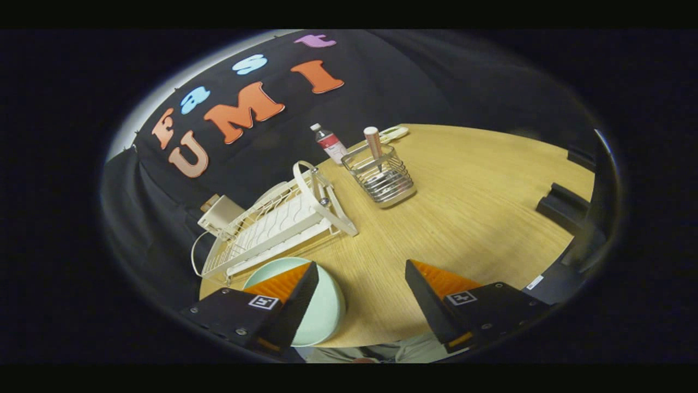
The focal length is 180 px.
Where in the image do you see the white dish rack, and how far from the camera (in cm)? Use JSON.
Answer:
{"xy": [272, 226], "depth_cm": 41.7}

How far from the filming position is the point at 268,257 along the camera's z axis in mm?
317

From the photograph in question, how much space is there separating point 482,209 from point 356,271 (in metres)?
0.193

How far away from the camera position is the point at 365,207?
327mm

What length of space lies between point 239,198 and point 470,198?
0.936m

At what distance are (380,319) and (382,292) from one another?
0.124 ft

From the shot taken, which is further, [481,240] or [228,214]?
[228,214]

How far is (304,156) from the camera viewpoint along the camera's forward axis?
755 mm

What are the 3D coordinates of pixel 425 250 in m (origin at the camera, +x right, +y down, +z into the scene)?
(0.087, 0.064, 0.196)

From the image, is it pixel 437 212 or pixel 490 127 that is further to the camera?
pixel 490 127

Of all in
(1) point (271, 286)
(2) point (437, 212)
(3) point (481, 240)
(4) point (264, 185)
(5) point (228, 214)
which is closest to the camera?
(1) point (271, 286)

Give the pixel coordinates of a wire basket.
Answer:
(381, 180)

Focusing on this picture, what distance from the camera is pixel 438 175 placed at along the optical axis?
293 mm

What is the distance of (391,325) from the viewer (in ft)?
0.454

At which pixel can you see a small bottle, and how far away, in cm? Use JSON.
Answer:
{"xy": [330, 143], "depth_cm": 51.2}

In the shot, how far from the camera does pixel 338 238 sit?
291 millimetres

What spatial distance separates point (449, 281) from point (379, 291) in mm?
106

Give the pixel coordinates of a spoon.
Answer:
(374, 144)

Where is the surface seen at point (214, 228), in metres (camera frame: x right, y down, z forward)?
(-0.535, 0.109, 0.532)

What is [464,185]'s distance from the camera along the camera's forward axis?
0.794 feet

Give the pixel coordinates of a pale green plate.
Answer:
[322,311]

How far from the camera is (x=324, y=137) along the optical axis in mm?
507

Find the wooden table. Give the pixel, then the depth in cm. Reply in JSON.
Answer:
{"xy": [480, 207], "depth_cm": 19.6}
